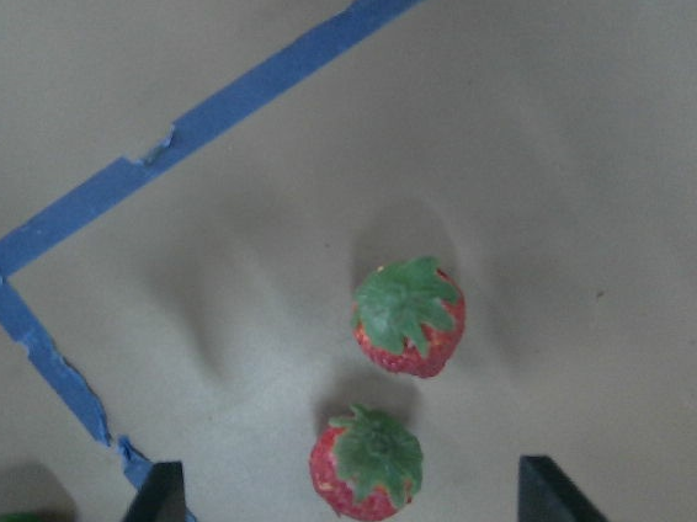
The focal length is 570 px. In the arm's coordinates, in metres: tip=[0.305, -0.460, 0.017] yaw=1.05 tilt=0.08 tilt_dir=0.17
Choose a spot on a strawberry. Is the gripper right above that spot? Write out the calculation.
Strawberry: pixel (365, 462)
Spot straight below the gripper: (348, 473)
Error right in the picture: about 0.005 m
Error up in the picture: about 0.004 m
Picture right, in the arm's axes = (cos(yaw), sin(yaw)) = (cos(1.05), sin(1.05)) = (0.498, 0.867)
Picture up, in the arm's axes = (-sin(yaw), cos(yaw)) = (-0.867, 0.498)
Move = error right * picture right + error up * picture up = 0.005 * (0.498, 0.867) + 0.004 * (-0.867, 0.498) = (-0.001, 0.006) m
Goal = tip + move = (0.305, -0.460) + (-0.001, 0.006) = (0.304, -0.454) m
Length of the move = sqrt((-0.001)^2 + 0.006^2) = 0.006 m
Lined up (within 0.02 m)? 0.006 < 0.02, so yes
